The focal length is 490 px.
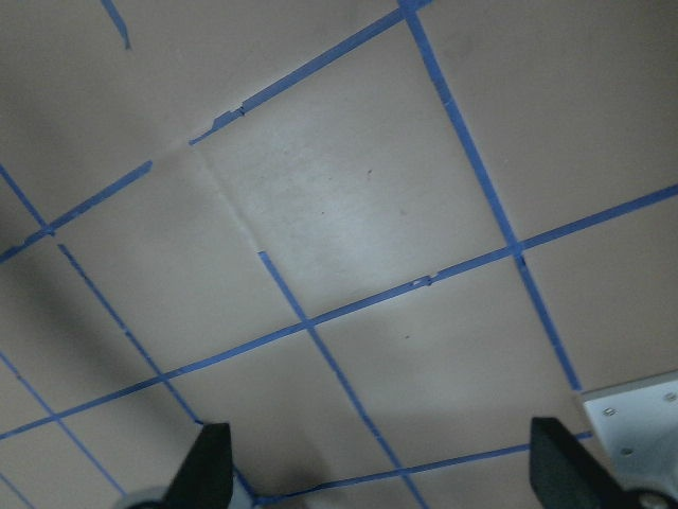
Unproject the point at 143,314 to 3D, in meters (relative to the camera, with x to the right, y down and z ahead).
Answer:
(-0.252, 0.076, 0.628)

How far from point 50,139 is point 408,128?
39.4 centimetres

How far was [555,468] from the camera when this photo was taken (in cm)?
12.8

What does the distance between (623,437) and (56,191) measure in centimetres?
70.0

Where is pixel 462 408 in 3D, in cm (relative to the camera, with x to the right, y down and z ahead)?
(14.3, 18.3, 58.4)

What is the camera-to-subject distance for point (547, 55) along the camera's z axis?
15.88 inches

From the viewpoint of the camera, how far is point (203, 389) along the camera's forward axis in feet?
2.183

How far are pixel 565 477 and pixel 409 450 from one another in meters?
0.546

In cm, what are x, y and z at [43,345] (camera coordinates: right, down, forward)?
(-42.2, 12.9, 69.7)

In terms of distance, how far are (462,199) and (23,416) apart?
0.764 metres

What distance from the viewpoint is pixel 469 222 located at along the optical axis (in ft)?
1.575

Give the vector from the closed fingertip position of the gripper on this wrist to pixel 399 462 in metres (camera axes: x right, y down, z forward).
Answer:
(0.065, 0.215, 0.486)

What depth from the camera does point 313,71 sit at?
449 mm

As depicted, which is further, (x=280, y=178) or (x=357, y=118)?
(x=280, y=178)

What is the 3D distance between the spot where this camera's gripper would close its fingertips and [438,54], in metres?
0.353

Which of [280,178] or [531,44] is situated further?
[280,178]

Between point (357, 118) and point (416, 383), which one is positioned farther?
point (416, 383)

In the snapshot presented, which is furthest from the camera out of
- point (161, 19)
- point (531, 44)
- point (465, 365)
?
point (465, 365)

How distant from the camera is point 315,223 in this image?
517 mm

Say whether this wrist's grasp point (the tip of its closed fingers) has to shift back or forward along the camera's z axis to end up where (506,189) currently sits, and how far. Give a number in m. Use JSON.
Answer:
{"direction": "forward", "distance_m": 0.298}

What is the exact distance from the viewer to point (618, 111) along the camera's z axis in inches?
16.13

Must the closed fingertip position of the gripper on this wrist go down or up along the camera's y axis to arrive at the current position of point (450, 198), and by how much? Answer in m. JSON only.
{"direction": "up", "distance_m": 0.111}

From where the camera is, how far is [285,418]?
65.5cm

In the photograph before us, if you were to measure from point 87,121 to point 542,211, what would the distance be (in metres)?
0.473

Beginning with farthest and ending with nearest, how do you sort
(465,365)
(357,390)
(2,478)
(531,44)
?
1. (2,478)
2. (357,390)
3. (465,365)
4. (531,44)

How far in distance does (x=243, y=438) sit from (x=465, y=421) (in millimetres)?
309

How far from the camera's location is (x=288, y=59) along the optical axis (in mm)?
449
